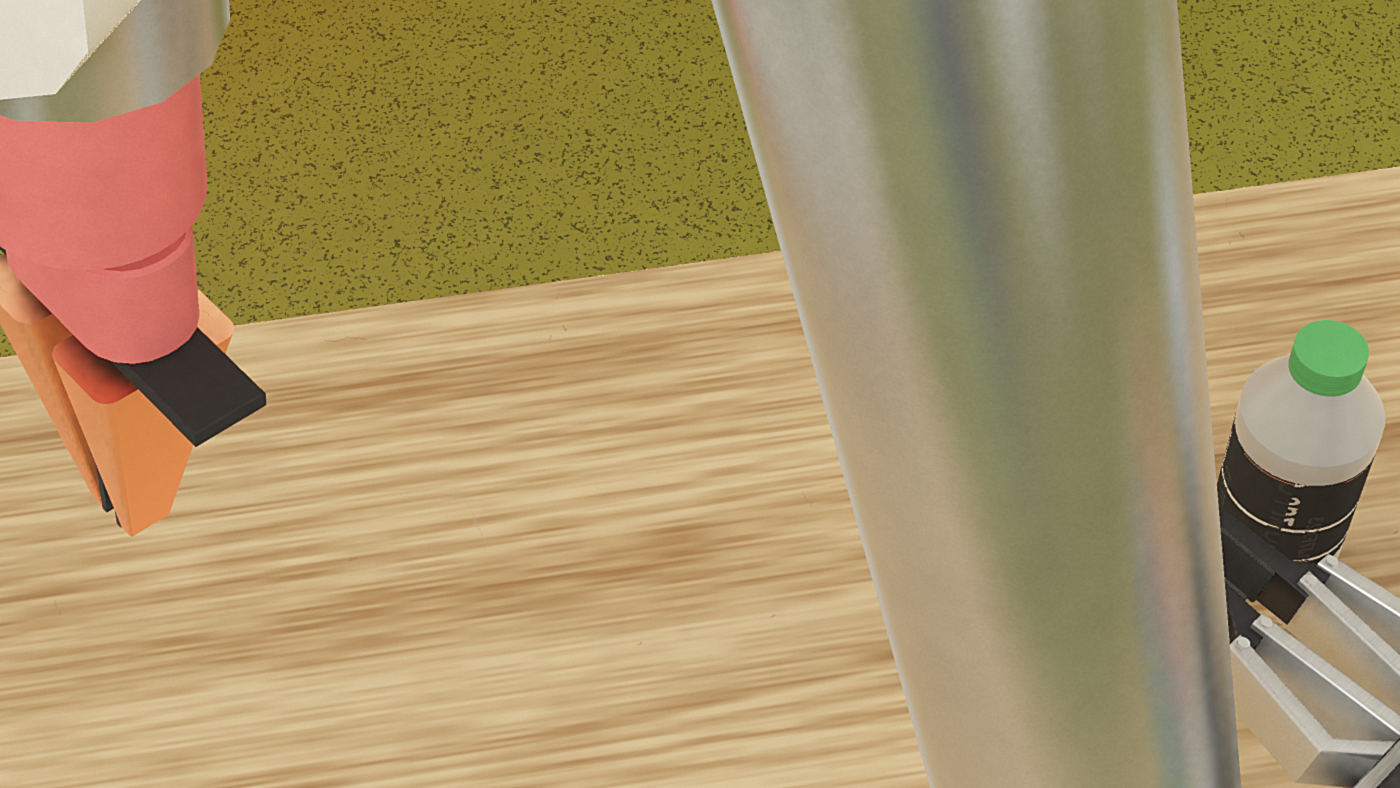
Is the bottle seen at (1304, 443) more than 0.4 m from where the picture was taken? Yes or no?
yes
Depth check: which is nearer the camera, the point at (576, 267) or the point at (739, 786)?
point at (739, 786)
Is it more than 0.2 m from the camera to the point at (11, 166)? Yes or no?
yes
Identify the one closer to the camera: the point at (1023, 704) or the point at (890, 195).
point at (890, 195)
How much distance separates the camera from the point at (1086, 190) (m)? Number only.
0.341
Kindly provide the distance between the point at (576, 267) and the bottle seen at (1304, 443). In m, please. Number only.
1.182
